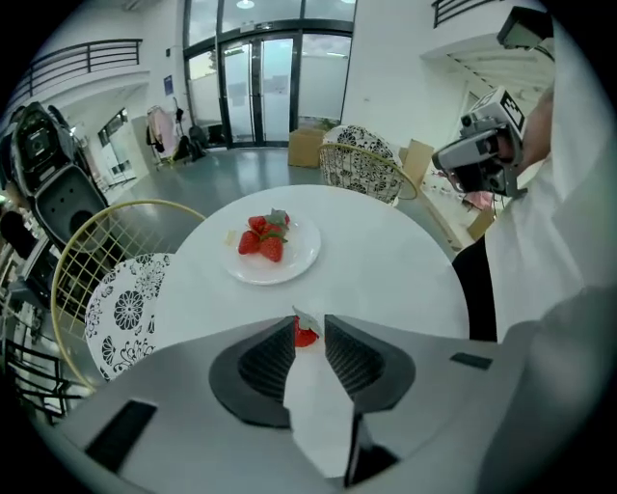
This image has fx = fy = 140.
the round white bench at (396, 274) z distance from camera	8 in
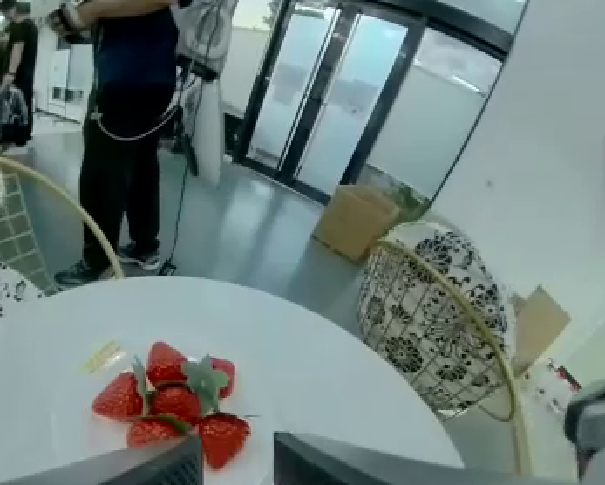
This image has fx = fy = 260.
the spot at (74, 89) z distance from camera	123 in
